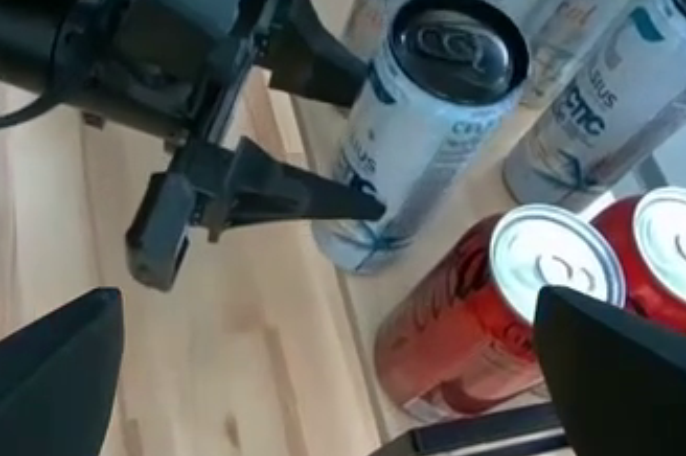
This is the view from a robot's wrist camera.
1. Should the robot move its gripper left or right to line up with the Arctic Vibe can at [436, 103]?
right
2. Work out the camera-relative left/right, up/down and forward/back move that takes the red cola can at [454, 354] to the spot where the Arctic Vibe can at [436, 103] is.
left by 1.3 centimeters; up by 9.7 centimeters; back by 2.5 centimeters
